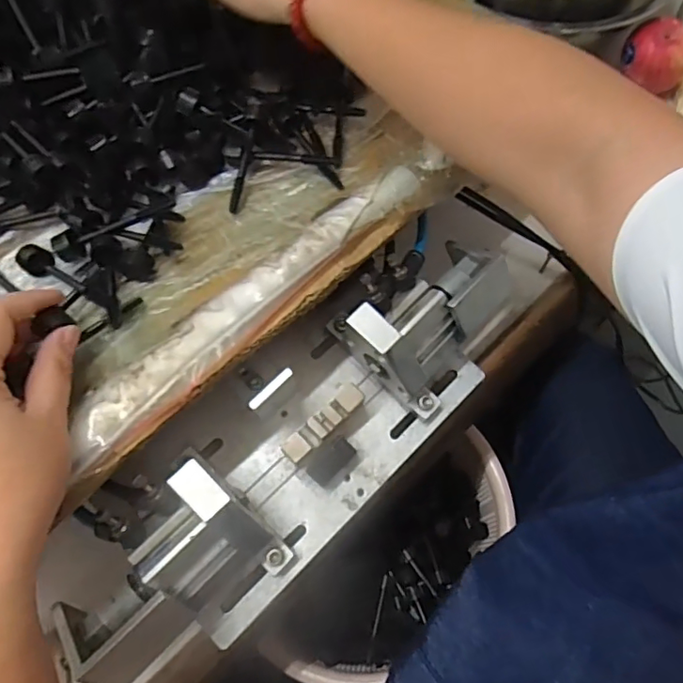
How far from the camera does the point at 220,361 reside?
0.336 metres

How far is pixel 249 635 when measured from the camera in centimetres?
55.7

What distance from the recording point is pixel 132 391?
0.330 metres

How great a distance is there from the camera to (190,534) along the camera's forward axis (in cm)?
34.4

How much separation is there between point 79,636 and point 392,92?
386 mm

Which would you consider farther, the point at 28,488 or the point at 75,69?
the point at 75,69

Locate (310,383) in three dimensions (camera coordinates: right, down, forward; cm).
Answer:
(-2.3, 3.3, 43.7)

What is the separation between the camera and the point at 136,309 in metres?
0.367

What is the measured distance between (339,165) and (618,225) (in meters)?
0.232

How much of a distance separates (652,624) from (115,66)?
1.546 ft

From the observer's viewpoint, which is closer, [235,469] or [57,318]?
[57,318]

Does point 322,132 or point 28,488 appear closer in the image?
point 28,488

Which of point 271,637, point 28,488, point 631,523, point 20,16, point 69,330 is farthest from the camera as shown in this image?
point 271,637

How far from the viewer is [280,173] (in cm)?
42.2

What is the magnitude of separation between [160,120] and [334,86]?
0.442 ft

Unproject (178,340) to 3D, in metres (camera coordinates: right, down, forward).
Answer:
(-0.096, 0.000, 0.341)

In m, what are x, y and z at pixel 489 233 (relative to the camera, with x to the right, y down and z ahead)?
(0.145, -0.104, 0.518)

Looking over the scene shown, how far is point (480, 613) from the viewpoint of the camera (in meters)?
0.285

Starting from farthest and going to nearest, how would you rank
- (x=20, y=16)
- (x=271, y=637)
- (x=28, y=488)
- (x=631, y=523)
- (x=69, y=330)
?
1. (x=271, y=637)
2. (x=20, y=16)
3. (x=69, y=330)
4. (x=28, y=488)
5. (x=631, y=523)

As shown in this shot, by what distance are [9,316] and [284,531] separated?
0.223 metres

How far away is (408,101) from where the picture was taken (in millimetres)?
343

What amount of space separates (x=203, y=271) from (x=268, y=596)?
230 mm

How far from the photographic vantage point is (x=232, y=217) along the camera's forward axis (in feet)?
1.331
